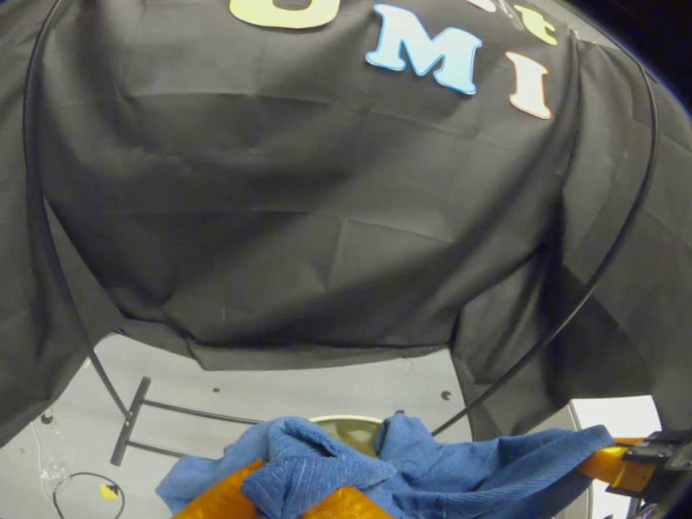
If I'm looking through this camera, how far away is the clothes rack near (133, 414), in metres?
Approximately 0.720 metres.
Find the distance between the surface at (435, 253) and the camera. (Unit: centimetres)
Approximately 93.2 centimetres.
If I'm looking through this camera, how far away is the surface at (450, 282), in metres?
Approximately 1.014 metres.
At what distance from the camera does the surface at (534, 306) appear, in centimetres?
Approximately 96.9 centimetres.
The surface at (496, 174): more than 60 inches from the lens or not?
No.
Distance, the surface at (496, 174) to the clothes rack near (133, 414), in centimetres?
Approximately 139.9 centimetres.
